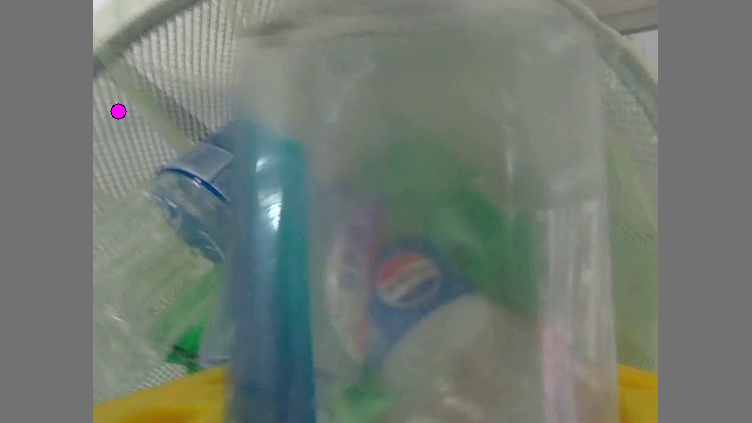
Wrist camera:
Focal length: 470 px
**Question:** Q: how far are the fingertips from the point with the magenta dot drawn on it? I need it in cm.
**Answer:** 19.4 cm.

